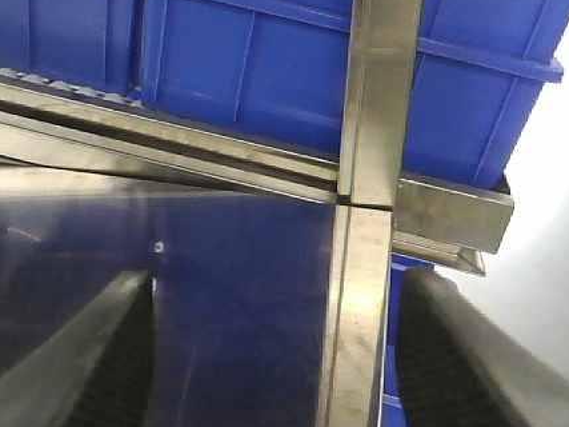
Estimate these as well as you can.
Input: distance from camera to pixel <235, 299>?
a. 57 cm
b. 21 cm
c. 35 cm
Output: a
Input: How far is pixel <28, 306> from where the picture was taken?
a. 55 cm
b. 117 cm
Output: a
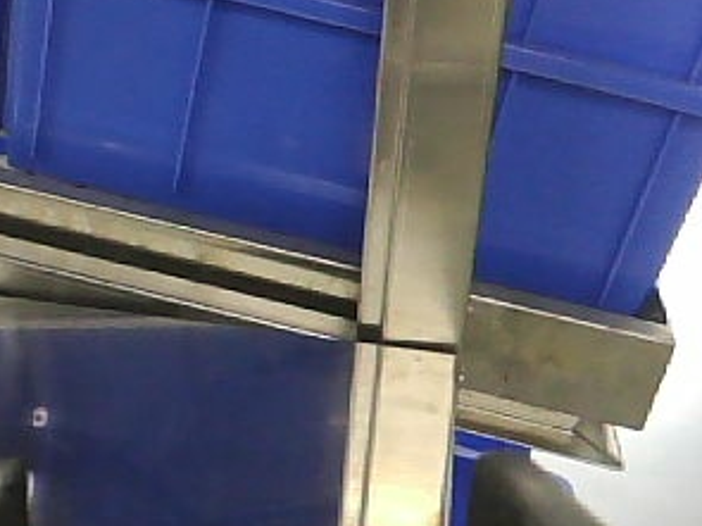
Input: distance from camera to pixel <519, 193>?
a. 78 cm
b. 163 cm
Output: a
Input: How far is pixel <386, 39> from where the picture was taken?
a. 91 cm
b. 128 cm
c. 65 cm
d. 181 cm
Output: c
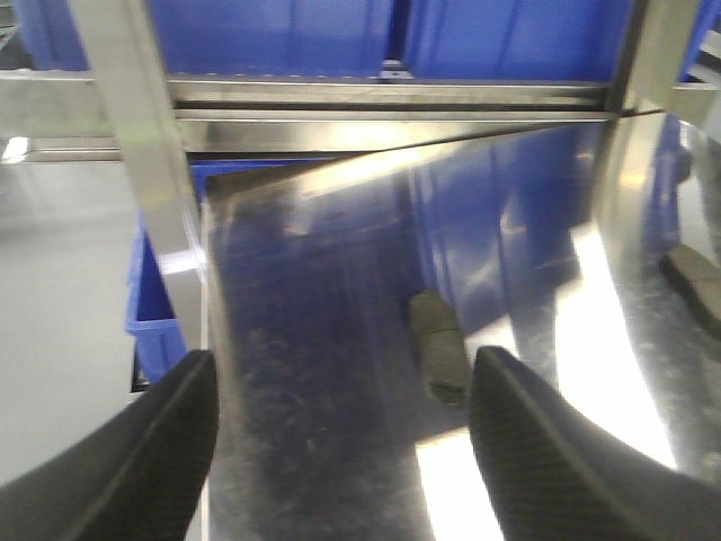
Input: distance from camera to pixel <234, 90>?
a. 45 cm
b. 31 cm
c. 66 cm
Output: c
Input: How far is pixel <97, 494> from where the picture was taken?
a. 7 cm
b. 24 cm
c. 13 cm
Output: a
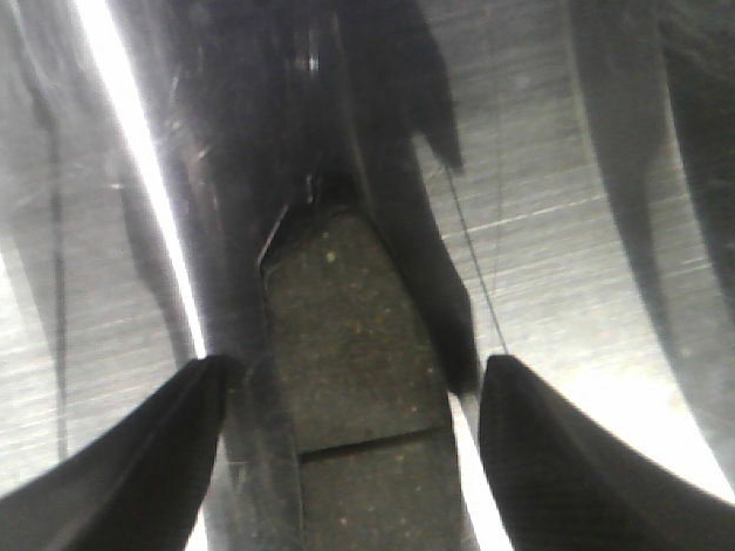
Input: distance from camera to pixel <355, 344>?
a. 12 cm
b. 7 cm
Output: a
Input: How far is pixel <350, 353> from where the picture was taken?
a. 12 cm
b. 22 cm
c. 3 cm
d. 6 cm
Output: a
